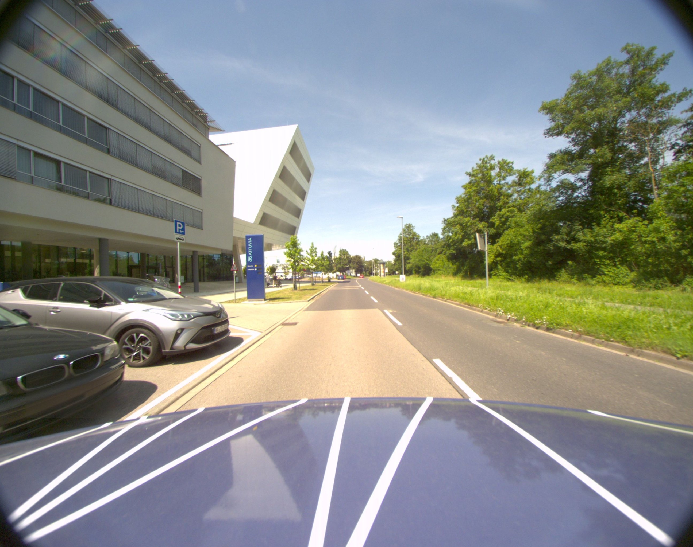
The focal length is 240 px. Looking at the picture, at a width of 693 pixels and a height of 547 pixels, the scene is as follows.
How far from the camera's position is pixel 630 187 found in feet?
57.9

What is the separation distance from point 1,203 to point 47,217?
161 cm

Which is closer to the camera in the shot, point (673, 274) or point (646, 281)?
point (673, 274)

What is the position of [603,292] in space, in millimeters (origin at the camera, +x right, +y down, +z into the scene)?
(14040, 880, 13391)

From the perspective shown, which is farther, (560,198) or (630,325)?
(560,198)

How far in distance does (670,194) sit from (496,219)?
16056 millimetres

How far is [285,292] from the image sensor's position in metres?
21.2

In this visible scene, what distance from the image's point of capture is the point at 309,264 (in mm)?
31247

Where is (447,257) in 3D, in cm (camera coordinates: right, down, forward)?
(2118, -395, 5196)

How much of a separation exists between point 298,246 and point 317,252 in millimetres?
9185

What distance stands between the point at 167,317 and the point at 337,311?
7.24 m

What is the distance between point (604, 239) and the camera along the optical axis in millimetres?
17732

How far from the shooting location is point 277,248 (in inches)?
2072

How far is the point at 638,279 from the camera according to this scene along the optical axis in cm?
1460

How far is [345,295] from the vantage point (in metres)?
18.9

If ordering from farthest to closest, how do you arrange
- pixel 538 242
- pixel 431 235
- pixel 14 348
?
pixel 431 235, pixel 538 242, pixel 14 348

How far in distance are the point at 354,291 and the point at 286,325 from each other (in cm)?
1307

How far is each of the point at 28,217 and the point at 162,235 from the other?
7620 mm

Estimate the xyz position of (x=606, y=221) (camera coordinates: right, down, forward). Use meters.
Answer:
(19.77, -4.19, 18.58)

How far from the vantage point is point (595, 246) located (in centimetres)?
1810

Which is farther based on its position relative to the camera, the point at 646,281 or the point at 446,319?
the point at 646,281

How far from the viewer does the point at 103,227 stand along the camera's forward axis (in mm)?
15179

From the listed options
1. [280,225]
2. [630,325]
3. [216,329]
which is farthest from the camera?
[280,225]
